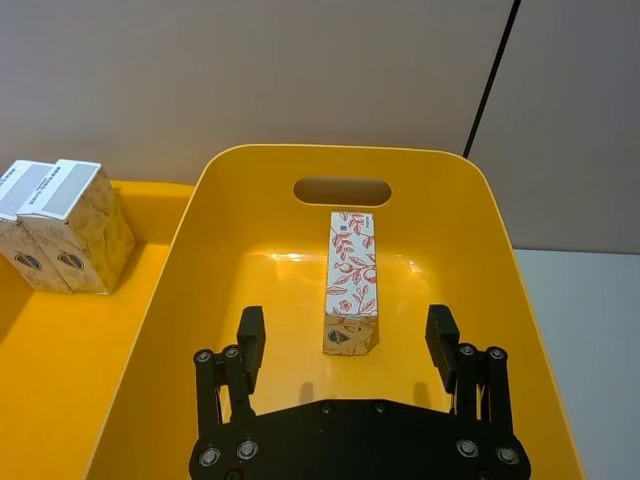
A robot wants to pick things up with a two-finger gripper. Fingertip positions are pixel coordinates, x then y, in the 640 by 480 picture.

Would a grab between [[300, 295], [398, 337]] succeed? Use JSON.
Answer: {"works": true}

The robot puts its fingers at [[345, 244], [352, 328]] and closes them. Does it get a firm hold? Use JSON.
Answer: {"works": false, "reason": "too_narrow"}

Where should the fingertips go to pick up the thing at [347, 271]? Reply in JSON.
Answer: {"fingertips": [[312, 278], [384, 283]]}

